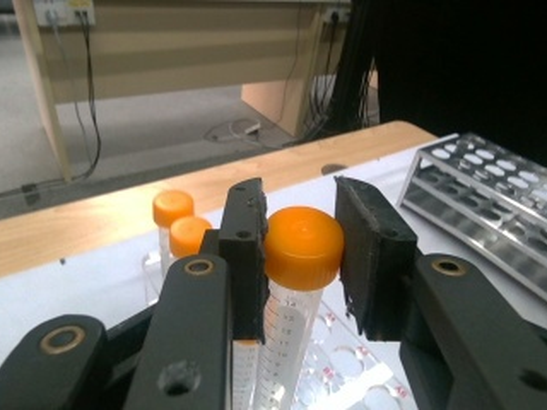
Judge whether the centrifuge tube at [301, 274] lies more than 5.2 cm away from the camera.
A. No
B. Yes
B
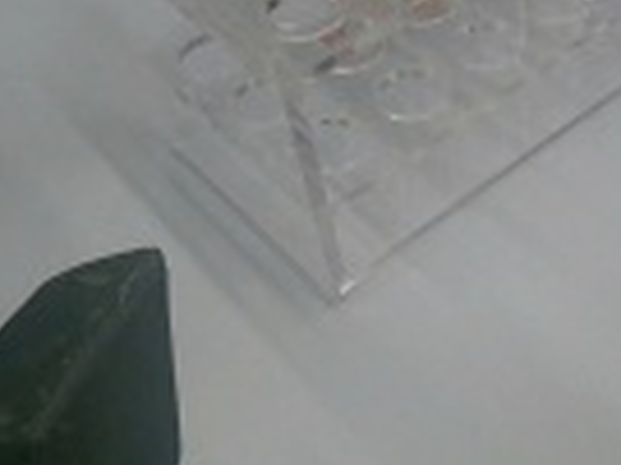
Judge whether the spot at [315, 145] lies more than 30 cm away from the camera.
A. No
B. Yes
A
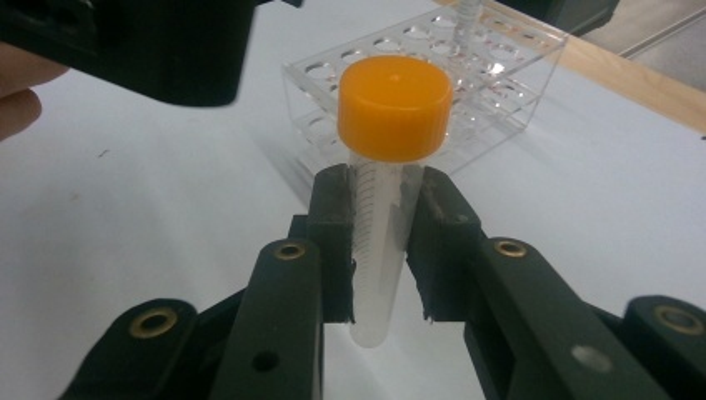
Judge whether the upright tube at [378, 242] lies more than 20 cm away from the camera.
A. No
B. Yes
A
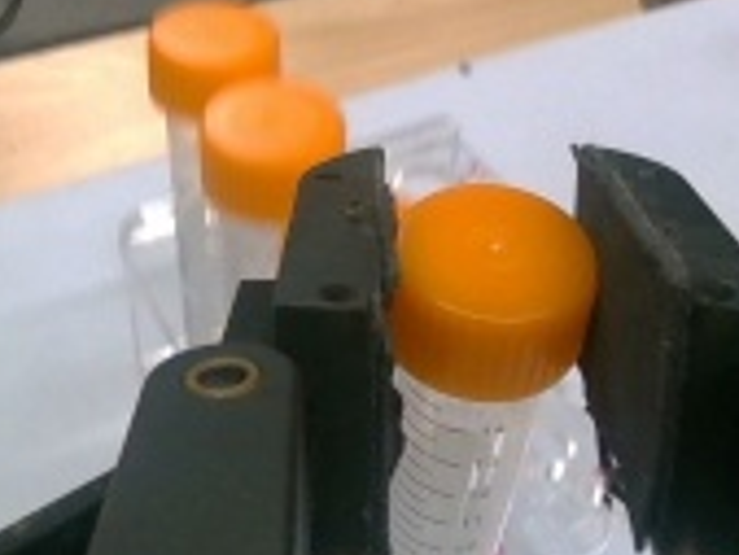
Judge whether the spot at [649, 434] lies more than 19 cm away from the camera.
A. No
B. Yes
A
